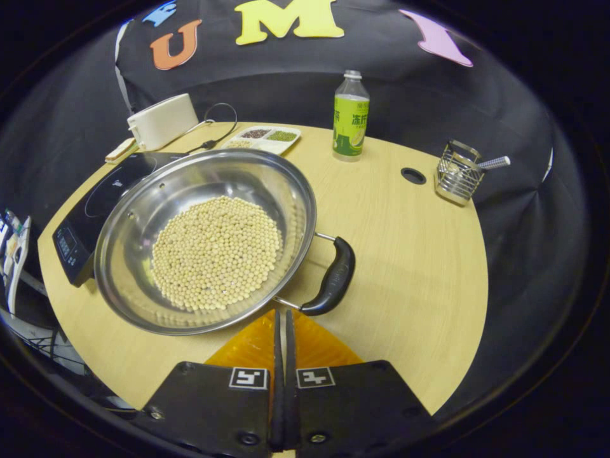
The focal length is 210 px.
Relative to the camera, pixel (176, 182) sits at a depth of 10 inches.
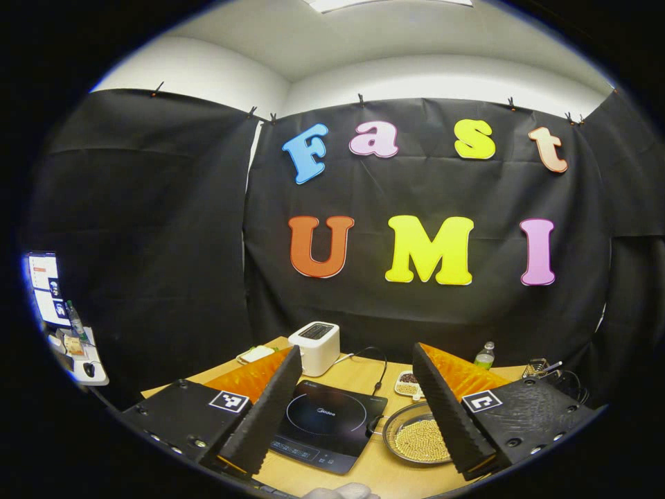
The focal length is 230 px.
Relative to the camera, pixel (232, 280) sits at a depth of 39 inches.
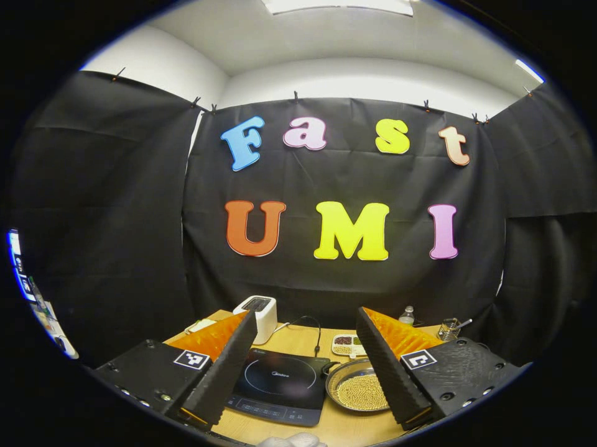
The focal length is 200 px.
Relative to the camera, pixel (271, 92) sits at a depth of 42 inches.
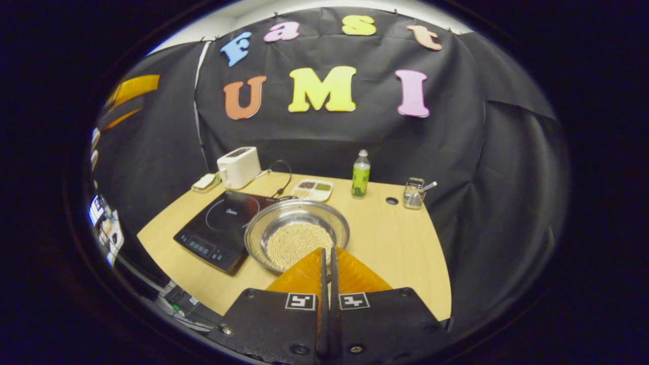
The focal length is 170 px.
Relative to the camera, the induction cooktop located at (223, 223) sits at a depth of 16 inches.
